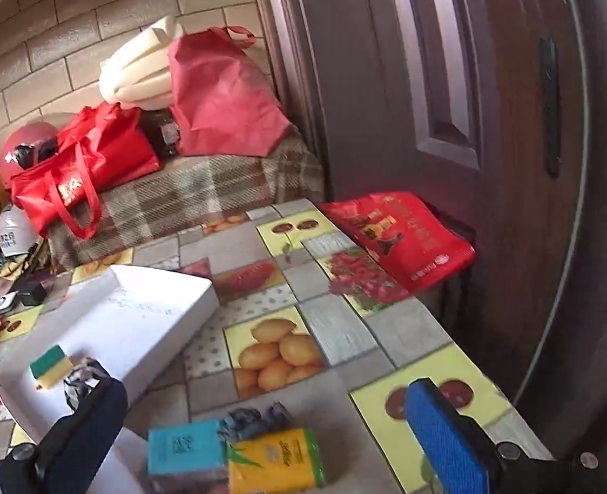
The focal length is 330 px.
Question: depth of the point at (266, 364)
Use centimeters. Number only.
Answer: 33.6

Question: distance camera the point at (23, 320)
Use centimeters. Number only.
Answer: 47.3

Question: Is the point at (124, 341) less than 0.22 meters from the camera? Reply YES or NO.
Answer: NO

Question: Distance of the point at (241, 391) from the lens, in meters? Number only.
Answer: 0.308

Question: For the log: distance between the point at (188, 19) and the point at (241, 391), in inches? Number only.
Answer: 42.0

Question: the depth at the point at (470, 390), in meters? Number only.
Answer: 0.258

